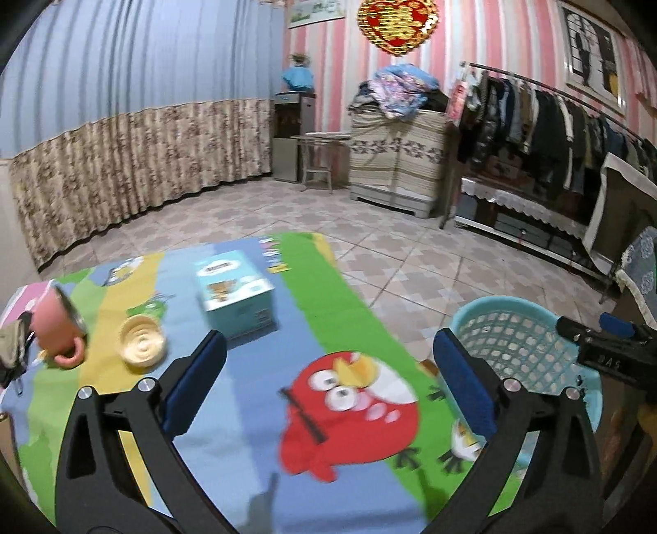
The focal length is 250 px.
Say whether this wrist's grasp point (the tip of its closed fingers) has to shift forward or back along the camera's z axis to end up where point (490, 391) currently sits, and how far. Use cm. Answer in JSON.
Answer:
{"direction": "back", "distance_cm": 7.1}

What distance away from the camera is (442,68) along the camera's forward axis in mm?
1607

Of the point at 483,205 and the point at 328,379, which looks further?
the point at 483,205

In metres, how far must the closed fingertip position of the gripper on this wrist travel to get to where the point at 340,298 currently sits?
0.189

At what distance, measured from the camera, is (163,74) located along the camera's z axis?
1.413 meters

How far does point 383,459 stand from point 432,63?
2606mm

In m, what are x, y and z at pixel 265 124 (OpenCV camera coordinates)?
(-0.722, -1.575, 2.558)

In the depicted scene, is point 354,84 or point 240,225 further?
point 354,84

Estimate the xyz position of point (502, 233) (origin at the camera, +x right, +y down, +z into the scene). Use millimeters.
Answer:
(1348, -218, 1624)

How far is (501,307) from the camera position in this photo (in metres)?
0.293

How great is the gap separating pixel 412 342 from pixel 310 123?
248.3cm

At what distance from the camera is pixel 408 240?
5.214 feet

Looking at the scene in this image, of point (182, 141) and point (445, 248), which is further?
point (182, 141)

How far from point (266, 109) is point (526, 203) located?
2.755 meters

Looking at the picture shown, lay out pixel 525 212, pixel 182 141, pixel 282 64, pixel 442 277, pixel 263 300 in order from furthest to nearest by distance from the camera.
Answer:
1. pixel 282 64
2. pixel 182 141
3. pixel 525 212
4. pixel 442 277
5. pixel 263 300

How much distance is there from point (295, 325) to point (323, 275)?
0.346 ft

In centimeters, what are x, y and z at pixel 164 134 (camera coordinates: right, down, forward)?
(-148.4, -114.5, 172.8)

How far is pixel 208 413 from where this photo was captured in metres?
0.169

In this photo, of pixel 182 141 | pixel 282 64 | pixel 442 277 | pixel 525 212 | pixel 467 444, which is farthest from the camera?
pixel 282 64

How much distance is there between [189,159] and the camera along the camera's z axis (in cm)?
206.6

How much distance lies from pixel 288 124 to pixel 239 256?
2626mm

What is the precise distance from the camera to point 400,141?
1742 millimetres

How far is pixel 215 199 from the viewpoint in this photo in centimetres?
217.3

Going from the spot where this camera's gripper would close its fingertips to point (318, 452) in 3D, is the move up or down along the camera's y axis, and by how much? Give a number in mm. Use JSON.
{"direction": "down", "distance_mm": 110}

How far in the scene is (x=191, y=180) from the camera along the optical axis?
2.180 m

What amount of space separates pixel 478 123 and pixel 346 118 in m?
1.408

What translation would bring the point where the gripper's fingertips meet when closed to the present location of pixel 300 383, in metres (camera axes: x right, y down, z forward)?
(-0.025, 0.075, 0.079)
